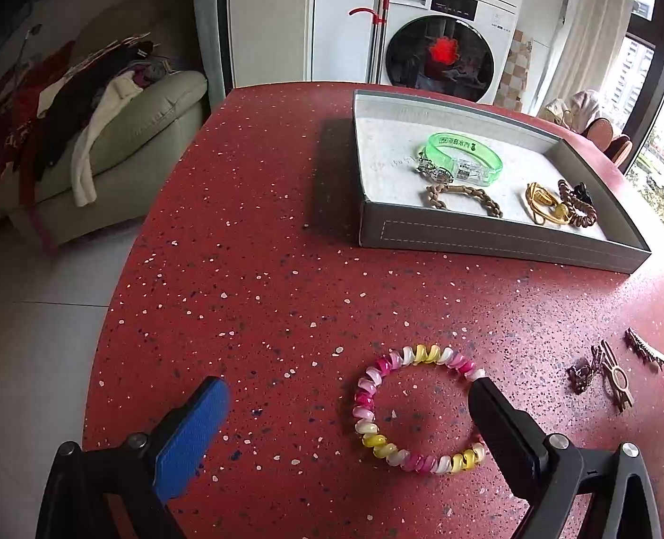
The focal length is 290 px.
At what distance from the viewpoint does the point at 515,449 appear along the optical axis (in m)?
0.06

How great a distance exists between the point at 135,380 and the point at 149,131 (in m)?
0.80

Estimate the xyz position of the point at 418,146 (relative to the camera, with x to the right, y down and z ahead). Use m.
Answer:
(0.083, -0.123, 0.260)

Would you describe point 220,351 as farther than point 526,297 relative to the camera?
No

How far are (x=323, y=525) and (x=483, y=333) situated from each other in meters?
0.13

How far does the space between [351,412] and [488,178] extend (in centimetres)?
21.7

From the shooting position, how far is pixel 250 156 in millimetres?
253

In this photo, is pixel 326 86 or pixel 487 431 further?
pixel 326 86

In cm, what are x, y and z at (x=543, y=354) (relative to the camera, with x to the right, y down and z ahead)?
(12.5, 4.8, 13.4)

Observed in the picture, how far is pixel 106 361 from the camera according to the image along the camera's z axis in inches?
5.04

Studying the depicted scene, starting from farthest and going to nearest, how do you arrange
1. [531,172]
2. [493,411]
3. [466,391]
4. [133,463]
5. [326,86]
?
1. [326,86]
2. [531,172]
3. [466,391]
4. [493,411]
5. [133,463]

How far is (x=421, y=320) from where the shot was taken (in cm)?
14.9

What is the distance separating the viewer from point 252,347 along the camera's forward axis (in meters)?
0.14

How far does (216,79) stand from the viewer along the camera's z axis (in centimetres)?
84.5

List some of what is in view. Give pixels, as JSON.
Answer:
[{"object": "spiral bracelet", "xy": [414, 409]}]

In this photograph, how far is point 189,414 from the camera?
7.9cm

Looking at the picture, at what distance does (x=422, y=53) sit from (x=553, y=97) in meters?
0.62

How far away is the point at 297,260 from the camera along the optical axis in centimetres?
17.3
